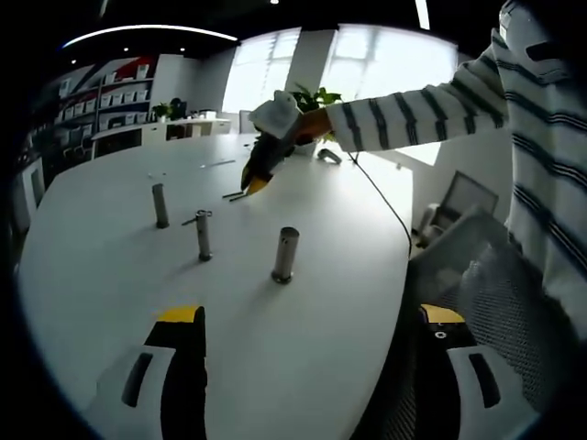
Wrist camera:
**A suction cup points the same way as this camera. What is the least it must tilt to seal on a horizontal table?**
60 degrees

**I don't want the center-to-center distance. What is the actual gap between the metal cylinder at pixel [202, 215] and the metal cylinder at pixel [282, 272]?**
7.9 cm

